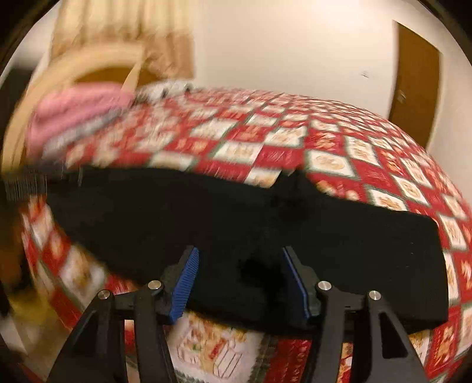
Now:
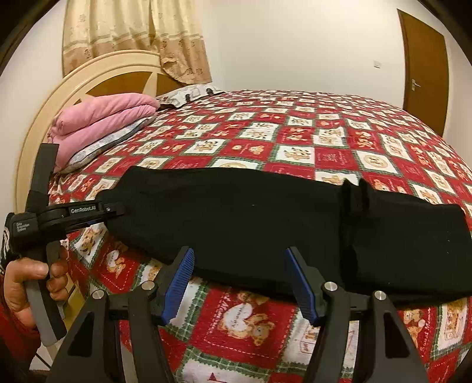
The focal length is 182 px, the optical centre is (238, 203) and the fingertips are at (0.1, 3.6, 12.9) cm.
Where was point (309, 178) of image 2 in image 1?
[240, 175]
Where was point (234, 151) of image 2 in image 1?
[177, 146]
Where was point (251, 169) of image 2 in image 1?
[183, 165]
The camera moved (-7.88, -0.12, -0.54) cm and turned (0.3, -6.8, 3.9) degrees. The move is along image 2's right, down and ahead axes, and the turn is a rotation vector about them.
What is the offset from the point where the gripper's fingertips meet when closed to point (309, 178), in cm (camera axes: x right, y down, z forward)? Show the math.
Same point in image 1: (240, 175)
Lens distortion: too large to triangulate
Estimated depth: about 26.7 cm
Right of the camera: about 11.1 cm
Down from the camera: about -3.9 cm
Offset = (right, down, depth) - fingertips = (11.1, -3.9, 26.7) - (0.1, 3.6, 12.9) = (11.0, -7.5, 13.8) cm
Between the fingers? no
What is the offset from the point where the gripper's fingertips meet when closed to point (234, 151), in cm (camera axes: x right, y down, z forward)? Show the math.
Same point in image 1: (177, 146)
Lens distortion: too large to triangulate
Estimated depth: about 35.1 cm
Right of the camera: about -0.7 cm
Down from the camera: about -10.3 cm
Offset = (right, down, depth) - fingertips = (-0.7, -10.3, 35.1) - (0.1, 3.6, 12.9) = (-0.8, -13.9, 22.2) cm
Between the fingers? no
